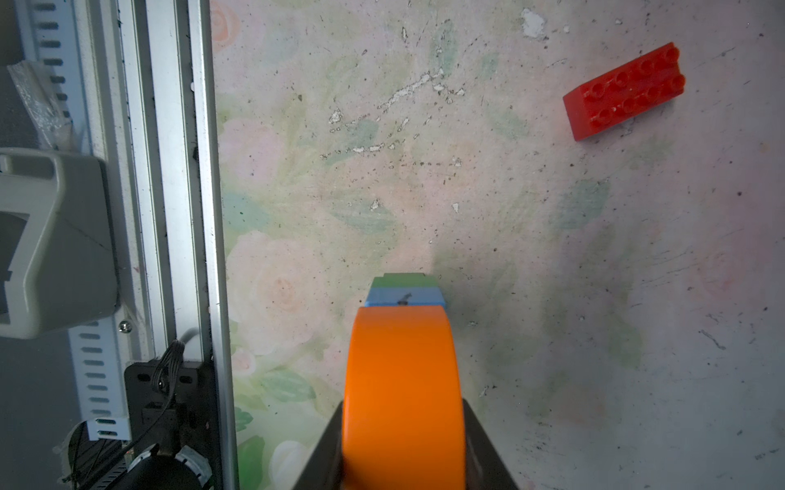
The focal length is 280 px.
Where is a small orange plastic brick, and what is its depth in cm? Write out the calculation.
Pixel: (647, 82)
Edges: (615, 69), (636, 115)
Span in pixels = √((636 − 615)² + (115 − 69)²) = 51 px
True span ≈ 3.2 cm
Depth = focal length × true span / span in pixels = 280 × 3.2 / 51 = 17.6 cm
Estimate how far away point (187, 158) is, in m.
0.212
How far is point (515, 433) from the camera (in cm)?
24.8
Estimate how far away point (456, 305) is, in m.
0.230
